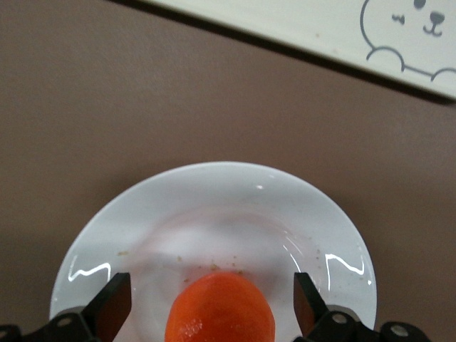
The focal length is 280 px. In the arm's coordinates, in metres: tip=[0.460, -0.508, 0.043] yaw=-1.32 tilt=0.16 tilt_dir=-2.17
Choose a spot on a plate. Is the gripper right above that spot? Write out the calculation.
Plate: pixel (251, 220)
Where the gripper would land: (210, 242)
Gap right in the image ≈ 0.031 m
Gap up in the image ≈ 0.017 m
Image right, in the arm's axes = (cos(yaw), sin(yaw)) = (cos(-1.32), sin(-1.32)) = (0.248, -0.969)
Image up, in the arm's axes = (-sin(yaw), cos(yaw)) = (0.969, 0.248)
Move = gap right × image right + gap up × image up = 0.031 × (0.248, -0.969) + 0.017 × (0.969, 0.248) = (0.024, -0.026) m
Goal = tip + move = (0.460, -0.508) + (0.024, -0.026) = (0.484, -0.534) m
Length of the move = √(0.024² + (-0.026)²) = 0.035 m
Lined up (within 0.02 m)? 0.035 ≥ 0.02, so no
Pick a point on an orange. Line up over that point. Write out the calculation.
Orange: pixel (222, 308)
Where the gripper would land: (210, 242)
Gap right in the image ≈ 0.005 m
Gap up in the image ≈ -0.014 m
Image right, in the arm's axes = (cos(yaw), sin(yaw)) = (cos(-1.32), sin(-1.32)) = (0.248, -0.969)
Image up, in the arm's axes = (-sin(yaw), cos(yaw)) = (0.969, 0.248)
Move = gap right × image right + gap up × image up = 0.005 × (0.248, -0.969) + (-0.014) × (0.969, 0.248) = (-0.012, -0.008) m
Goal = tip + move = (0.460, -0.508) + (-0.012, -0.008) = (0.448, -0.516) m
Length of the move = √((-0.012)² + (-0.008)²) = 0.014 m
Lined up before moving (within 0.02 m)? 0.014 < 0.02, so yes
